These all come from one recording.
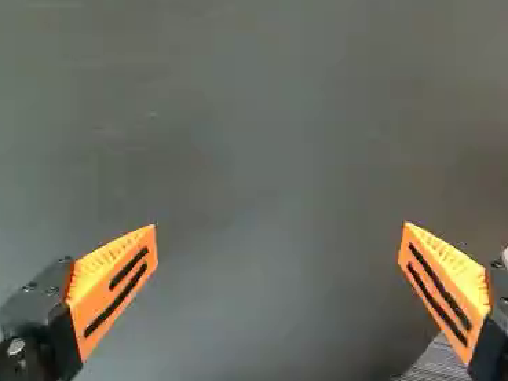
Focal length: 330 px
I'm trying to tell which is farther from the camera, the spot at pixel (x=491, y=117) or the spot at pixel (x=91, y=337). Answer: spot at pixel (x=491, y=117)
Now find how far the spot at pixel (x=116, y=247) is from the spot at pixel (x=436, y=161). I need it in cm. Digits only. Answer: 38.5
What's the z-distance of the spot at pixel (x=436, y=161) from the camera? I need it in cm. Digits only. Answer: 39.9
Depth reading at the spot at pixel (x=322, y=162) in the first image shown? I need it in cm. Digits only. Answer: 36.1
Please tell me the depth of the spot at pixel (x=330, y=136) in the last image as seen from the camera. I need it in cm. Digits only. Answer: 33.9
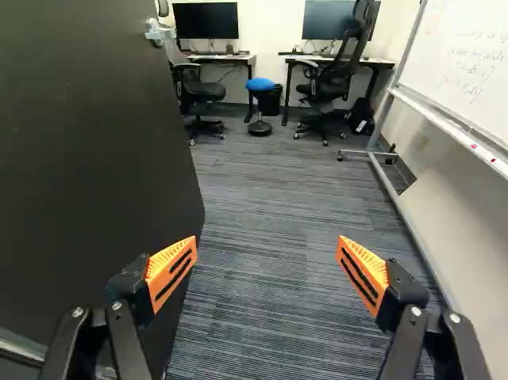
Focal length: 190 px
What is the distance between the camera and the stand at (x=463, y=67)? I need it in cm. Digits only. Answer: 86.4
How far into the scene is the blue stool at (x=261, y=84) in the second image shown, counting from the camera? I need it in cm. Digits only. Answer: 202.1
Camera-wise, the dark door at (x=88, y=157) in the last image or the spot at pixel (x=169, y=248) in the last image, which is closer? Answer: spot at pixel (x=169, y=248) in the last image
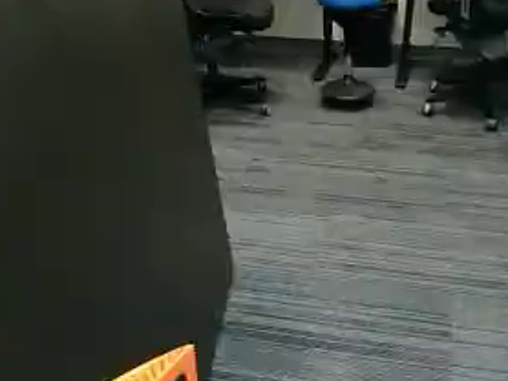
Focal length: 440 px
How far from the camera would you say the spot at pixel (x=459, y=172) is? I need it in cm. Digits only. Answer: 188.1
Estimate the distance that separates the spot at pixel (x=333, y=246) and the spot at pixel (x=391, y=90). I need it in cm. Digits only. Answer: 156.4
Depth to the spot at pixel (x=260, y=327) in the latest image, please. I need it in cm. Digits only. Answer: 128.2
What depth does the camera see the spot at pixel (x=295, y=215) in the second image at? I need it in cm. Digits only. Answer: 138.1
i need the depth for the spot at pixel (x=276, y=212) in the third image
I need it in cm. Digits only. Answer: 176.5
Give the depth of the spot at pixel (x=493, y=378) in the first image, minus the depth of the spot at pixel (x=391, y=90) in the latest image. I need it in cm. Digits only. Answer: -262.7
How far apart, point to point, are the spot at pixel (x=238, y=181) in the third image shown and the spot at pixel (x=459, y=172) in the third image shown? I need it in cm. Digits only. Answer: 99.7
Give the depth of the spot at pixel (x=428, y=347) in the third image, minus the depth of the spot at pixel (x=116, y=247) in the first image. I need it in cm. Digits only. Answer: 96.5
